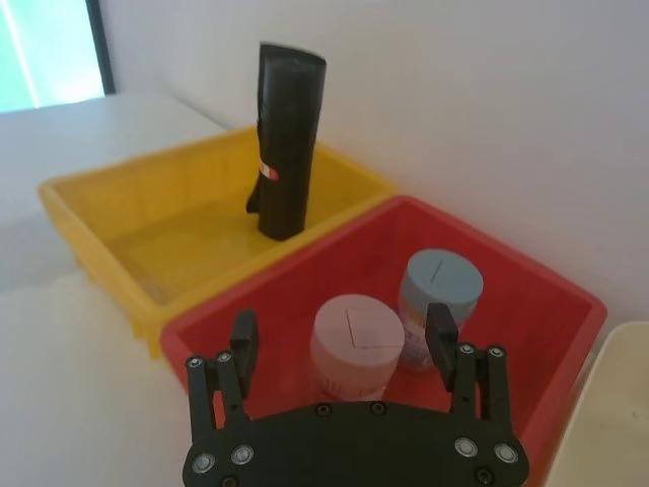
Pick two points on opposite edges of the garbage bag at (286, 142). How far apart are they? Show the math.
Actual size: about 4.5 cm
Edge pixels: (259, 140), (314, 145)
Apparent size = sqrt((314 - 259)^2 + (145 - 140)^2) = 55 px
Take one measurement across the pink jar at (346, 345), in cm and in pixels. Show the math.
Actual size: about 4.5 cm
Edge pixels: (311, 339), (399, 356)
Apparent size = sqrt((399 - 311)^2 + (356 - 339)^2) = 90 px
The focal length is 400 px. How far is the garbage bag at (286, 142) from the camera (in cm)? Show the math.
Depth = focal length * actual size / apparent size = 400 * 4.5 / 55 = 32.7 cm
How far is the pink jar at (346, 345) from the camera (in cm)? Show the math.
Depth = focal length * actual size / apparent size = 400 * 4.5 / 90 = 20.0 cm
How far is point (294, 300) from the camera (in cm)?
28.3
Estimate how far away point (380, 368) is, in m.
0.20
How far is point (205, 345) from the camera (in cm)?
23.2
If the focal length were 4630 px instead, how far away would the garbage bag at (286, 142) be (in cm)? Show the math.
Depth = focal length * actual size / apparent size = 4630 * 4.5 / 55 = 378.8 cm
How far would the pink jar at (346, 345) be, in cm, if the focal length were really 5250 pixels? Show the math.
Depth = focal length * actual size / apparent size = 5250 * 4.5 / 90 = 262.5 cm
